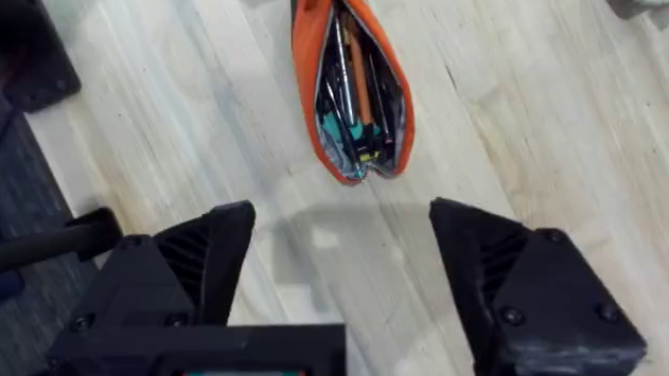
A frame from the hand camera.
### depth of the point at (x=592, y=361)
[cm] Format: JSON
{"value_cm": 9.8}

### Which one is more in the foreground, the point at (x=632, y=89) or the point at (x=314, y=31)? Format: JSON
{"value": "point at (x=314, y=31)"}

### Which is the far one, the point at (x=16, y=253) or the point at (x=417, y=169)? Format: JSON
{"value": "point at (x=417, y=169)"}

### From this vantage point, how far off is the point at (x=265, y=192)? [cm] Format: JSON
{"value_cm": 43.5}

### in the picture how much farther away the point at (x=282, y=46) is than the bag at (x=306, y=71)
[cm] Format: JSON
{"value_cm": 8.7}

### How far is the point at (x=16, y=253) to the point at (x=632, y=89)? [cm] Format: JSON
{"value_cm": 62.8}

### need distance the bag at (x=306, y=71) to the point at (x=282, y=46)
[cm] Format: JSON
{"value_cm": 10.8}

